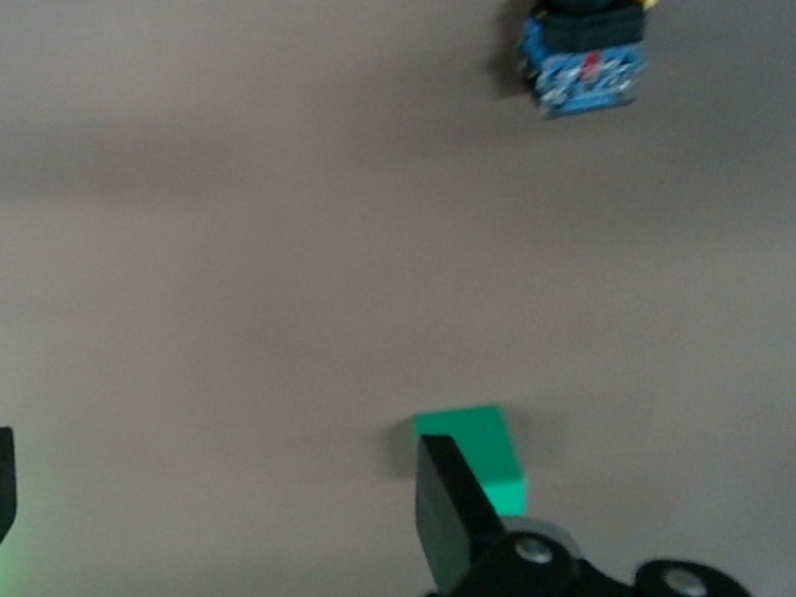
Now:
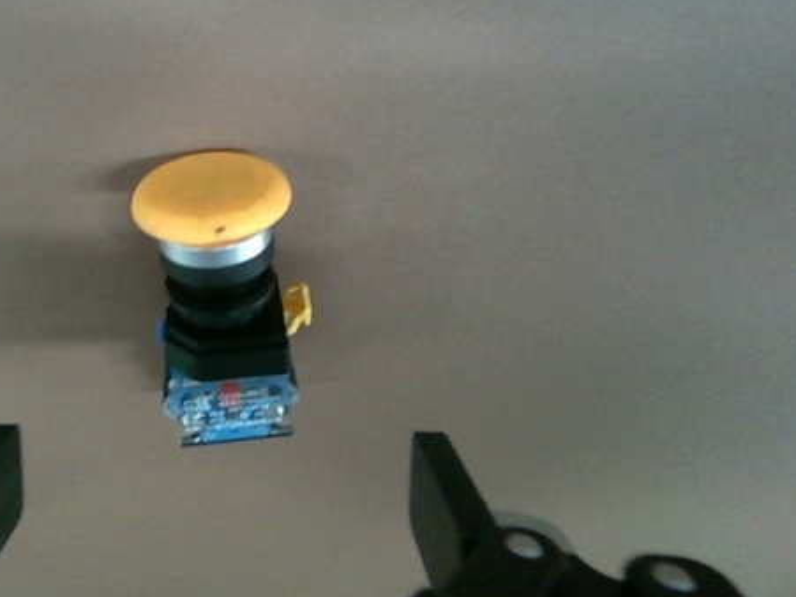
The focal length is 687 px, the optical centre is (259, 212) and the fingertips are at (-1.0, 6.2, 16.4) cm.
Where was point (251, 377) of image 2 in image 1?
[612, 47]
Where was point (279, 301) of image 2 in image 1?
out of view
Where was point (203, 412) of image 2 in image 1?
[567, 85]
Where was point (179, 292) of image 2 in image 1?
out of view
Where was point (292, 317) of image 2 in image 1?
out of view
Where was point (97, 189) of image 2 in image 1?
out of view
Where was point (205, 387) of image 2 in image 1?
[573, 61]
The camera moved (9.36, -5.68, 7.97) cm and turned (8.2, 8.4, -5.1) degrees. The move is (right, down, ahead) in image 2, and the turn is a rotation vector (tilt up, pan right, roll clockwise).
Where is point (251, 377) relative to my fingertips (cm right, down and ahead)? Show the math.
Match in image 1: (612, 47)
Lens distortion: small
Corrected for the turn = (612, 47) rotated by (-8.2, -8.4, 5.1) degrees = (495, 180)
Parallax in x = 495 - 251 = 244 px
Pixels from centre = 495 - 259 = 236 px
Depth = (focal length * move right - pixels from centre * move ahead) / parallax = (687 * 9.36 - 236 * 7.97) / 244 = (6430.32 - 1880.92) / 244 = 4549.4 / 244 = 18.6 cm
Right of the camera = (x - centre x) * depth / focal length = (251 - 259) * 18.6 / 687 = -0.2 cm
Down from the camera = (y - centre y) * depth / focal length = (377 - 212) * 18.6 / 687 = 4.5 cm
From the fingertips = (right, down, depth) - fingertips = (-0.2, 4.5, 18.6) - (-1.0, 6.2, 16.4) = (0.8, -1.7, 2.2) cm
Between the fingers? no
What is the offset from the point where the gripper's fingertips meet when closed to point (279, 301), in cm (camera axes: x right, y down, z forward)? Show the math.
Match in image 1: out of view, so can't triangulate
Depth ≈ 18.5 cm
Right of the camera = (x - centre x) * depth / focal length = (279 - 259) * 18.5 / 687 = 0.5 cm
Down from the camera = (y - centre y) * depth / focal length = (301 - 212) * 18.5 / 687 = 2.4 cm
From the fingertips = (right, down, depth) - fingertips = (0.5, 2.4, 18.5) - (-1.0, 6.2, 16.4) = (1.5, -3.8, 2.1) cm
Between the fingers? no
